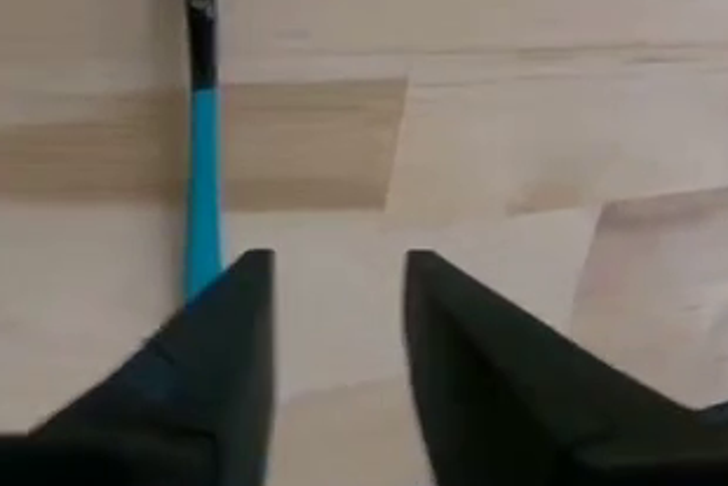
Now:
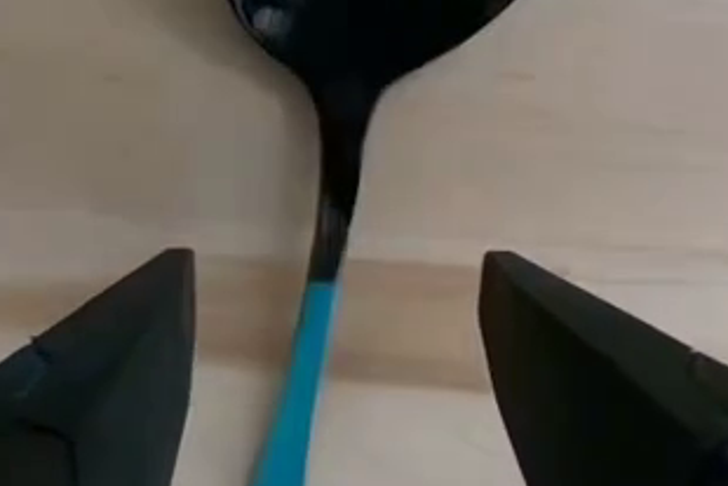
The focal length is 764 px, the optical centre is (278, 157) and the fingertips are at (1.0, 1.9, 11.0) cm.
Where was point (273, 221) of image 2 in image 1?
[145, 54]
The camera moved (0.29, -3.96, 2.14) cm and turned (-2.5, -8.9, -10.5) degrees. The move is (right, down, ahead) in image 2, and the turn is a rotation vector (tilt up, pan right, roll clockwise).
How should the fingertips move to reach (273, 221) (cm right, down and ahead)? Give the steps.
In image 1: (145, 54)
Lens distortion: small
With the camera's turn undone = (145, 54) rotated by (2.5, 8.9, 10.5) degrees = (288, 10)
Parallax in y = 10 − 221 = -211 px
Pixels from centre = 10 − 157 = -147 px
Depth = (focal length × move down − pixels from centre × move ahead) ÷ parallax = (764 × (-3.96) − (-147) × 2.14) ÷ (-211) = (-3025.44 − (-314.58)) ÷ (-211) = -2710.86 ÷ (-211) = 12.8 cm
Right of the camera = (x − centre x) × depth ÷ focal length = (273 − 278) × 12.8 ÷ 764 = -0.1 cm
Down from the camera = (y − centre y) × depth ÷ focal length = (221 − 157) × 12.8 ÷ 764 = 1.1 cm
Offset = (right, down, depth) − fingertips = (-0.1, 1.1, 12.8) − (1.0, 1.9, 11.0) = (-1.1, -0.8, 1.8) cm
Between the fingers? no
